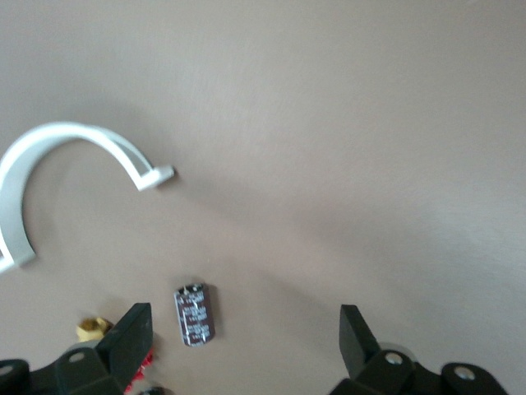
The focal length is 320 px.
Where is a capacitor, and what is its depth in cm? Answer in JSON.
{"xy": [194, 315], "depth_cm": 27.7}
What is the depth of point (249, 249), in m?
0.287
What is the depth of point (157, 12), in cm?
27.6
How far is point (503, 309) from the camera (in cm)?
26.1
